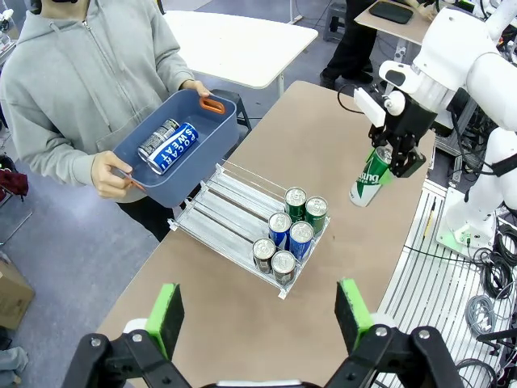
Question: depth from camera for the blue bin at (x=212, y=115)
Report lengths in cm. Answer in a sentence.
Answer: The range from the camera to the blue bin at (x=212, y=115) is 74.0 centimeters.

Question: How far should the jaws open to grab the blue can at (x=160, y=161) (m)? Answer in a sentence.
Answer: From the image, the width of the blue can at (x=160, y=161) is estimated at 0.050 meters.

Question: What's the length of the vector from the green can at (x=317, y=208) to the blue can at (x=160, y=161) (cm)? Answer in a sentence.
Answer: The vector from the green can at (x=317, y=208) to the blue can at (x=160, y=161) has a length of 37.4 centimeters.

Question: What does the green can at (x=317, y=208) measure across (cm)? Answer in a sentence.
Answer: To fit around the green can at (x=317, y=208), the fingers should spread 4.6 centimeters.

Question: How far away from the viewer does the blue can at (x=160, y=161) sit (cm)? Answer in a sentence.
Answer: The blue can at (x=160, y=161) is at a depth of 64.0 centimeters.

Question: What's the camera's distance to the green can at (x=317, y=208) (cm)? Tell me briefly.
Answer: The green can at (x=317, y=208) sits 65.1 centimeters from the camera.

